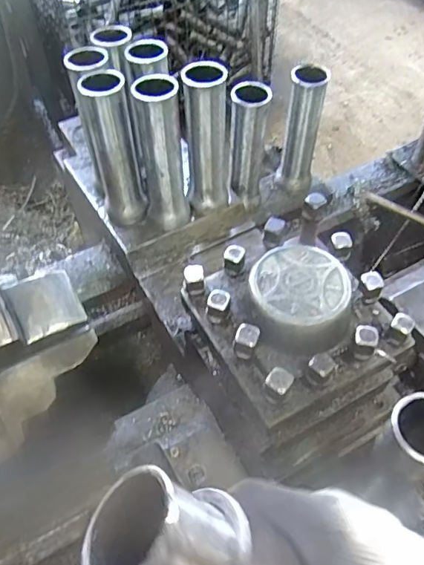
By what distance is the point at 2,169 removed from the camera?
2038 millimetres

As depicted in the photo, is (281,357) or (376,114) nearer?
(281,357)

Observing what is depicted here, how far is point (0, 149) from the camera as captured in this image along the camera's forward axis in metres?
2.047

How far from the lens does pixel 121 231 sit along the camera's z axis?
657 millimetres

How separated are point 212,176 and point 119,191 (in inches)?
4.82

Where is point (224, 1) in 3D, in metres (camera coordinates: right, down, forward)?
(0.050, -1.121, 1.906)

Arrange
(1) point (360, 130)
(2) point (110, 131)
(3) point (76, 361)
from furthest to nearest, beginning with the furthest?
(1) point (360, 130) → (2) point (110, 131) → (3) point (76, 361)

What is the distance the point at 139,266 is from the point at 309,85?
0.324 m

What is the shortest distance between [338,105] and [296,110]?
1789mm

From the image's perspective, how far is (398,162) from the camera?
2.720 ft

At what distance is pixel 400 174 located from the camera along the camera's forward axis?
81.6 cm

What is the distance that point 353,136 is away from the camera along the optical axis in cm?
219.6

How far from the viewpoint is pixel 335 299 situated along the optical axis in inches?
14.95

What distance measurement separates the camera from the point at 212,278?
1.483 ft

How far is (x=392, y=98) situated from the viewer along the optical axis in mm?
2359

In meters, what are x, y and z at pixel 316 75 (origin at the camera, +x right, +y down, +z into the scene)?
(0.139, -0.275, 0.634)

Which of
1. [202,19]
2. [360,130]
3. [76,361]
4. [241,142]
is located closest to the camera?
[76,361]

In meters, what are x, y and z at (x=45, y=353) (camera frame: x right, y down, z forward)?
(-0.156, 0.066, 0.450)

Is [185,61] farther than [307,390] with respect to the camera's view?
Yes

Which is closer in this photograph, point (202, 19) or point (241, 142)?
point (241, 142)

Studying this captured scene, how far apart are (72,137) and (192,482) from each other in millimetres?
560

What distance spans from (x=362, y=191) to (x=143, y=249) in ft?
1.230

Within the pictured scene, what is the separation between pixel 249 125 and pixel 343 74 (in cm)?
201.7
